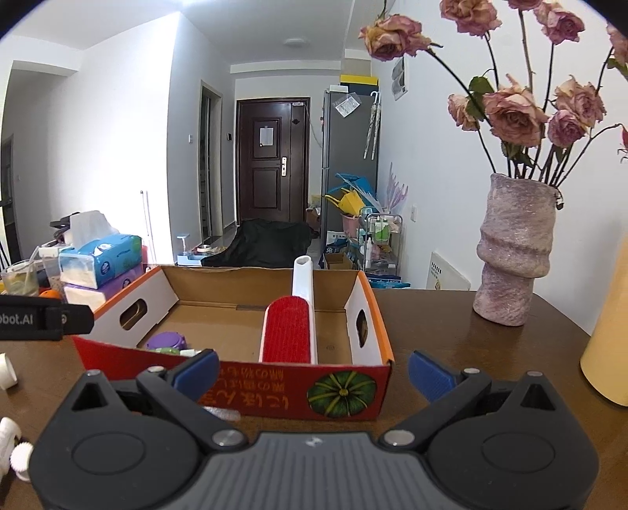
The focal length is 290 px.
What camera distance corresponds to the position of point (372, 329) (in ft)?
0.988

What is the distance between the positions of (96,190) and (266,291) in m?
3.058

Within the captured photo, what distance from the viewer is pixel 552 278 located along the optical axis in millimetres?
555

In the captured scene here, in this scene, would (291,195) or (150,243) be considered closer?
(150,243)

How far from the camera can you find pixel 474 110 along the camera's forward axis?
29.8cm

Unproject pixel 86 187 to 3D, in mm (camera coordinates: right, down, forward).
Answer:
(-2463, -1032, 2290)

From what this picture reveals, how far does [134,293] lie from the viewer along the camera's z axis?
1.171 ft

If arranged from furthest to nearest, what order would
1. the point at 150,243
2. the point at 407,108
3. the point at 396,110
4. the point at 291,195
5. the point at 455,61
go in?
the point at 291,195
the point at 150,243
the point at 396,110
the point at 407,108
the point at 455,61

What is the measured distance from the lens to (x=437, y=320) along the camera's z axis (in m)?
0.441

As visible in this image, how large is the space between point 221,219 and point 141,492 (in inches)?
163.74

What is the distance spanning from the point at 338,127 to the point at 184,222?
1.874 meters

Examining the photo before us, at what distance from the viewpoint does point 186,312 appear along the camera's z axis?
43.5cm

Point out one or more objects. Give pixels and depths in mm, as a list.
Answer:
- purple round lid (167, 341): 327 mm
- white handle (303, 280): 383 mm

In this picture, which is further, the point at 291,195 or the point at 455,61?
the point at 291,195

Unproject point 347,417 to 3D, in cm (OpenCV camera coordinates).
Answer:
(3.0, 12.4, 25.0)

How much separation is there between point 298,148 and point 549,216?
14.643 feet

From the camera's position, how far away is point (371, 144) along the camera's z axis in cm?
266.9

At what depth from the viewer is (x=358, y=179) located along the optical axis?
243.4 centimetres
